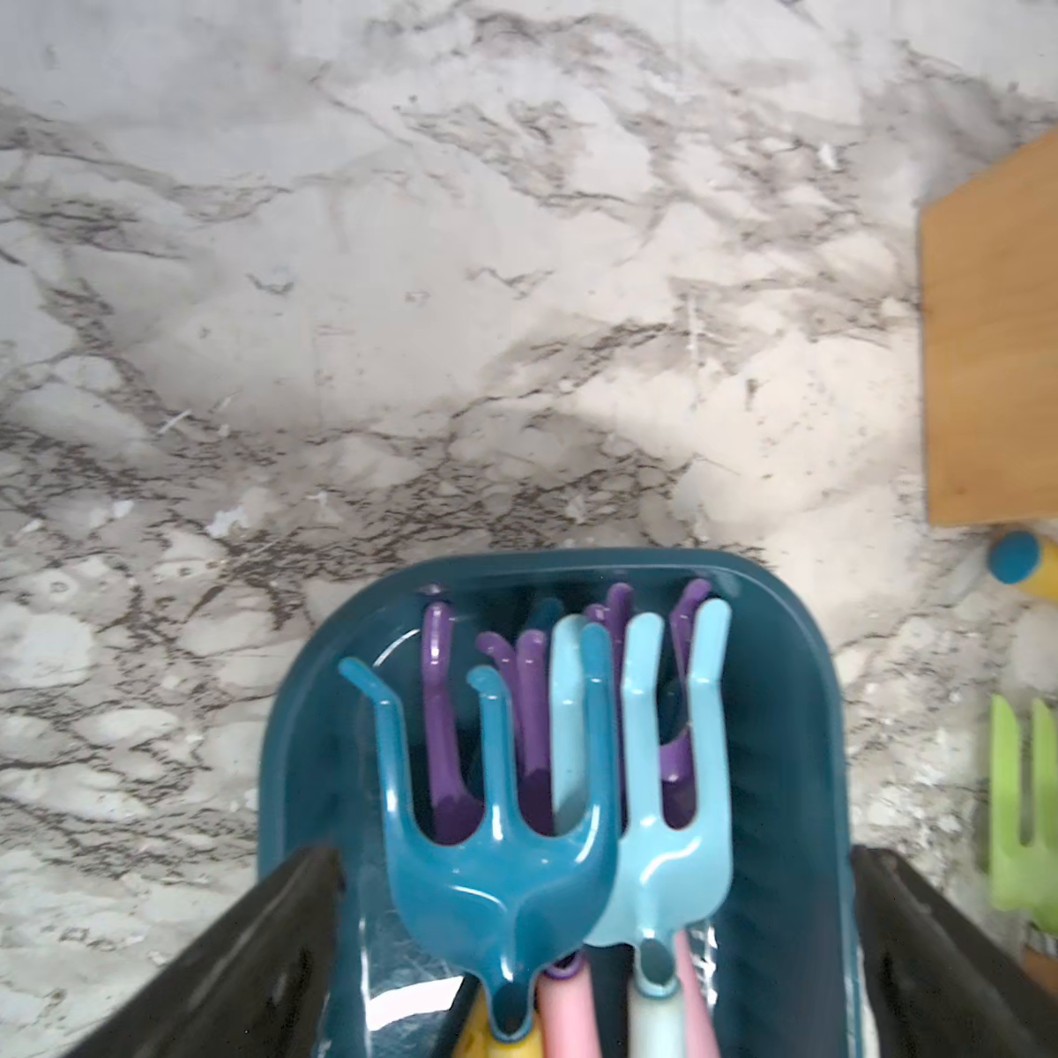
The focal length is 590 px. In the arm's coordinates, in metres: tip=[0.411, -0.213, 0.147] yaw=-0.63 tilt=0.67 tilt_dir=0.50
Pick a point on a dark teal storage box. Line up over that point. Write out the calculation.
Dark teal storage box: at (790, 997)
Spot straight below the gripper: (498, 758)
Gap right in the image ~ 0.103 m
Gap up in the image ~ -0.082 m
Image right, in the arm's axes = (cos(yaw), sin(yaw)) = (cos(-0.63), sin(-0.63)) = (0.808, -0.589)
Image up, in the arm's axes = (-sin(yaw), cos(yaw)) = (0.589, 0.808)
Move = gap right * image right + gap up * image up = 0.103 * (0.808, -0.589) + (-0.082) * (0.589, 0.808) = (0.035, -0.127) m
New position = tip + move = (0.411, -0.213) + (0.035, -0.127) = (0.446, -0.340) m
Length of the move = sqrt(0.035**2 + (-0.127)**2) = 0.132 m
Already lined up (within 0.02 m)? 0.132 >= 0.02, so no
